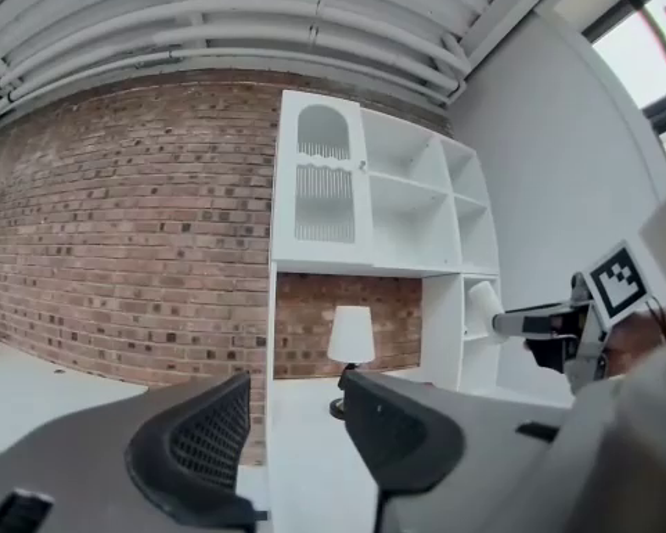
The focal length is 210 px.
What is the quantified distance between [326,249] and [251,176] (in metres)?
0.585

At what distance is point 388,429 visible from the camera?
0.221ft

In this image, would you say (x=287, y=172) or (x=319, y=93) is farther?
(x=319, y=93)

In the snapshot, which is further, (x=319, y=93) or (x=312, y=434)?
(x=319, y=93)

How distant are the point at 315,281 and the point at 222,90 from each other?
121.2 cm

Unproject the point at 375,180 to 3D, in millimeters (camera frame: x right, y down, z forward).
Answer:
(161, -311, 739)

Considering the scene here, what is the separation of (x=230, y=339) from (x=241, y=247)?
39.1 centimetres

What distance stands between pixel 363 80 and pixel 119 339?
2091 millimetres

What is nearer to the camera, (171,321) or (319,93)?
(171,321)

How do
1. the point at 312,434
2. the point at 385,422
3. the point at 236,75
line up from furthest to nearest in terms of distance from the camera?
1. the point at 236,75
2. the point at 312,434
3. the point at 385,422

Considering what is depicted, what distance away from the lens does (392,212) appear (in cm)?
100.9

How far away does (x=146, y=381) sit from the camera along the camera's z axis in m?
0.604

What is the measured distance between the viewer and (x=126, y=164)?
67.3cm

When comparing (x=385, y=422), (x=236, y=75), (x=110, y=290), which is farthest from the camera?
(x=236, y=75)

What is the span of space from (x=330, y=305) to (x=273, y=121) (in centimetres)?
98.9

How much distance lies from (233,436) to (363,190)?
684mm

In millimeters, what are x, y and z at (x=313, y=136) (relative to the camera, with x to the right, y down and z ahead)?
(-53, -437, 637)

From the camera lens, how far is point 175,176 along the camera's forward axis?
75.6 centimetres

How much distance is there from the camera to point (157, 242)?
2.297 ft

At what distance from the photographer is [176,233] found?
734 millimetres

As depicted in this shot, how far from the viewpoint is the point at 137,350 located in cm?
61.2

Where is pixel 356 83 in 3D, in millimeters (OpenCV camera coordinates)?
(208, -1259, 1197)

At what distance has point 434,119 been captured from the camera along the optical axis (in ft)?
4.568
